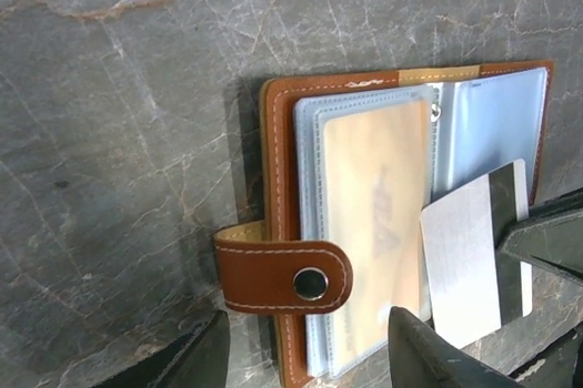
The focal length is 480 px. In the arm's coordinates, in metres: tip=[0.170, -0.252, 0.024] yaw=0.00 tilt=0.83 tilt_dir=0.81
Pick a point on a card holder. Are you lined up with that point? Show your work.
Card holder: at (263, 253)
Going straight down, the gripper lands at: (289, 311)
Error right in the image ≈ -0.015 m
Error up in the image ≈ 0.025 m
Image right, in the arm's axes = (cos(yaw), sin(yaw)) = (cos(0.00), sin(0.00)) = (1.000, 0.000)
Image up, in the arm's axes = (-sin(yaw), cos(yaw)) = (0.000, 1.000)
Move = error right × image right + error up × image up = -0.015 × (1.000, 0.000) + 0.025 × (0.000, 1.000) = (-0.015, 0.025) m
New position = tip + move = (0.170, -0.252) + (-0.015, 0.025) = (0.155, -0.227) m
Distance to move = √((-0.015)² + 0.025²) = 0.029 m
Lined up (within 0.02 m)? 0.029 ≥ 0.02, so no
